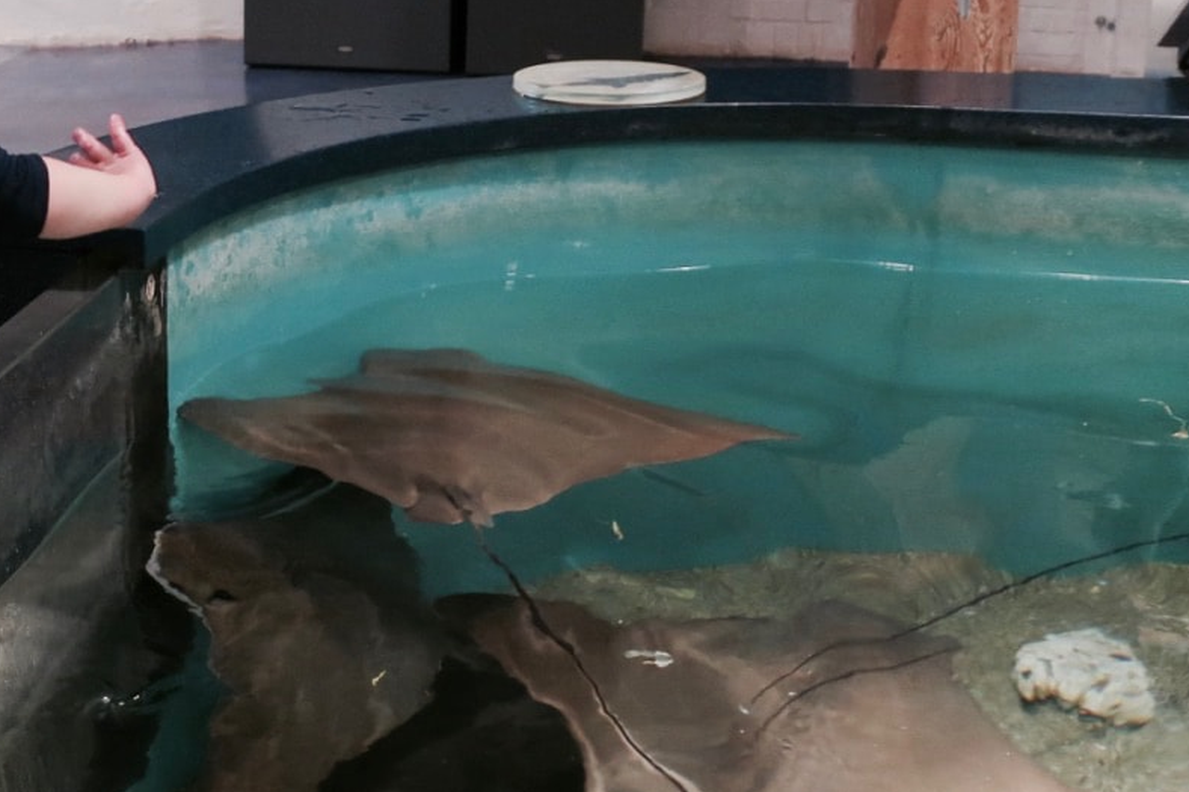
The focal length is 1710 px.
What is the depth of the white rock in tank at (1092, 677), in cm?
189.3
